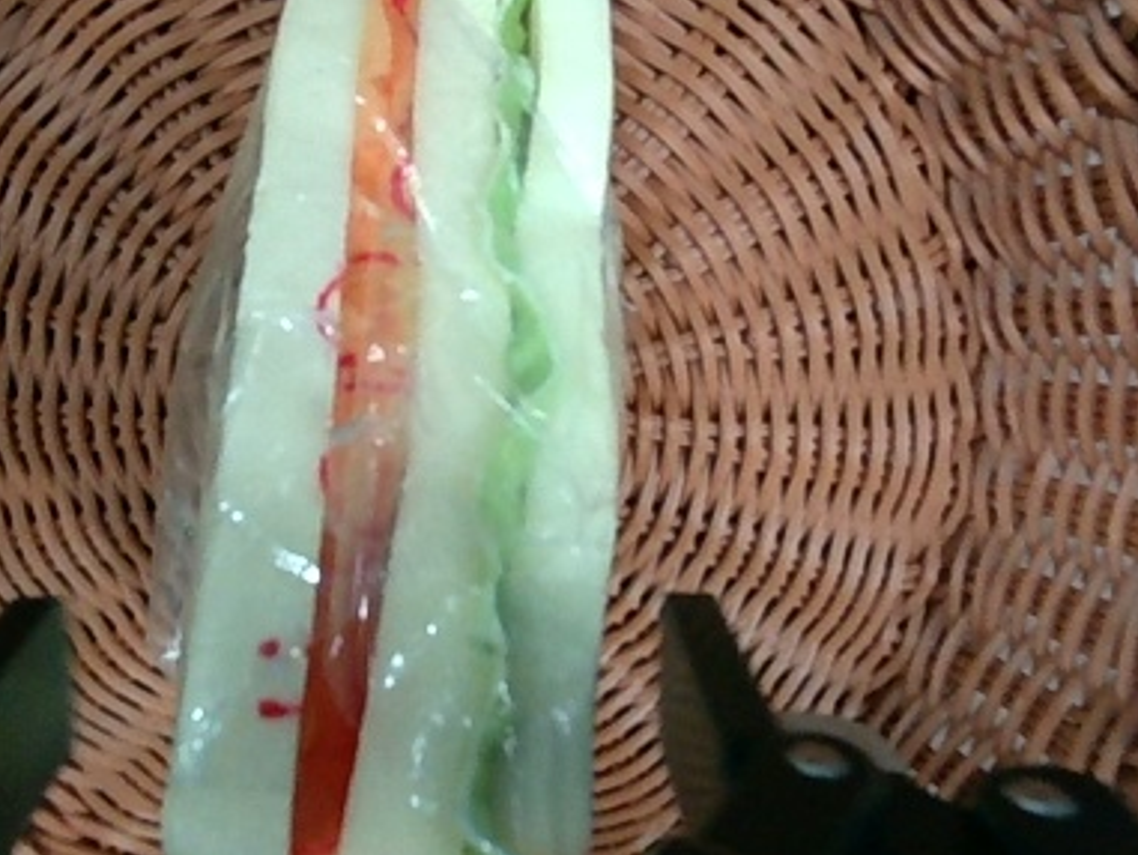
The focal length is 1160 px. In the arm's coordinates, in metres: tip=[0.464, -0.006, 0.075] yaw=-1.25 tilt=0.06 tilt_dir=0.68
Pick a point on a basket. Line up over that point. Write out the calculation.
Basket: at (978, 142)
Spot straight below the gripper: (421, 646)
Gap right in the image: about 0.095 m
Gap up in the image: about 0.070 m
Image right, in the arm's axes = (cos(yaw), sin(yaw)) = (cos(-1.25), sin(-1.25)) = (0.315, -0.949)
Image up, in the arm's axes = (-sin(yaw), cos(yaw)) = (0.949, 0.315)
Move = gap right * image right + gap up * image up = 0.095 * (0.315, -0.949) + 0.070 * (0.949, 0.315) = (0.096, -0.068) m
Target = tip + move = (0.464, -0.006) + (0.096, -0.068) = (0.560, -0.074) m
Distance to move = sqrt(0.096^2 + (-0.068)^2) = 0.118 m
Lined up before moving (within 0.02 m)? 0.118 >= 0.02, so no
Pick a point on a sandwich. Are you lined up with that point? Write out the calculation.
Sandwich: at (410, 440)
Spot straight below the gripper: (421, 646)
Gap right in the image: about 0.001 m
Gap up in the image: about 0.034 m
Image right, in the arm's axes = (cos(yaw), sin(yaw)) = (cos(-1.25), sin(-1.25)) = (0.315, -0.949)
Image up, in the arm's axes = (-sin(yaw), cos(yaw)) = (0.949, 0.315)
Move = gap right * image right + gap up * image up = 0.001 * (0.315, -0.949) + 0.034 * (0.949, 0.315) = (0.033, 0.010) m
Target = tip + move = (0.464, -0.006) + (0.033, 0.010) = (0.497, 0.004) m
Distance to move = sqrt(0.033^2 + 0.010^2) = 0.034 m
Lined up (within 0.02 m)? 0.034 >= 0.02, so no
